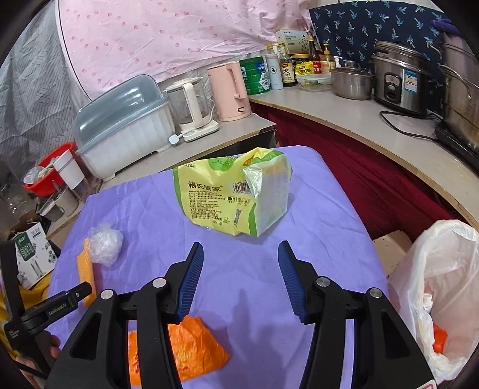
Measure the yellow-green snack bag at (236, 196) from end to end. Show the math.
Real span ≈ 16.4 cm
Opposite edges: (181, 208), (289, 185)
Apparent span = √((289 − 181)² + (208 − 185)²) = 110 px
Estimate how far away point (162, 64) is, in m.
0.587
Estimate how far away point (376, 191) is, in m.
0.437
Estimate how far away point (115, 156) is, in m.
0.545
